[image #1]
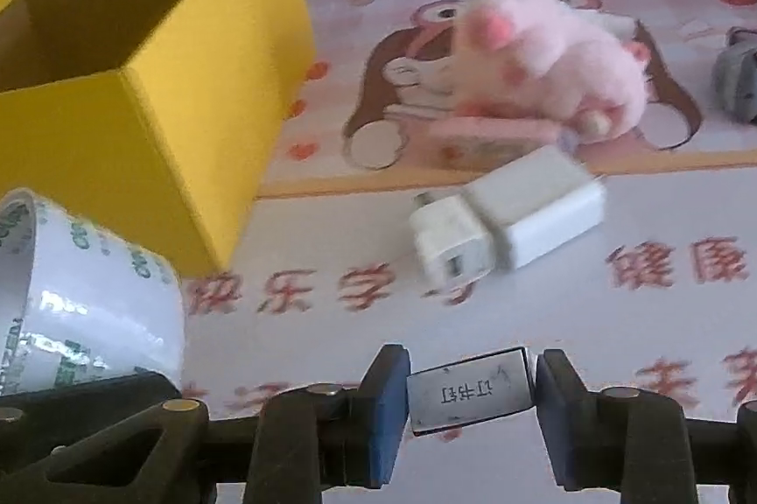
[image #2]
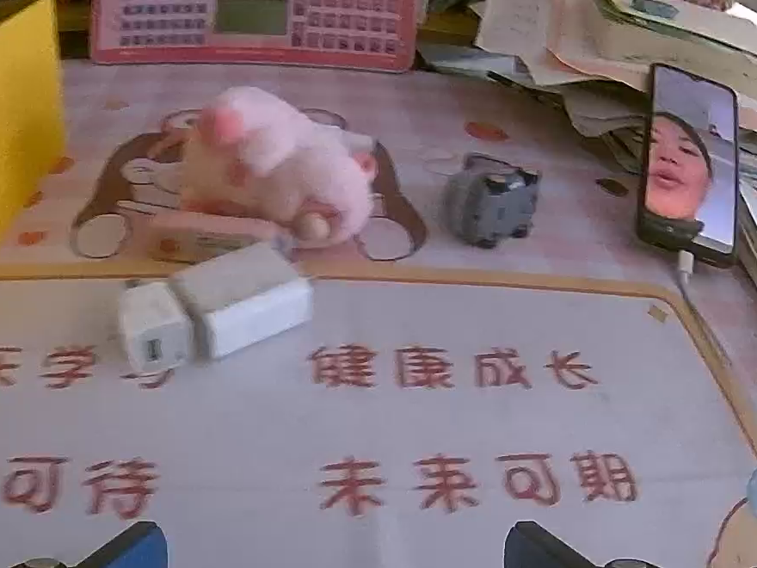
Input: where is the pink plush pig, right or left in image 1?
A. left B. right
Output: B
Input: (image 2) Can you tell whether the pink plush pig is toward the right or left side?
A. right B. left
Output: B
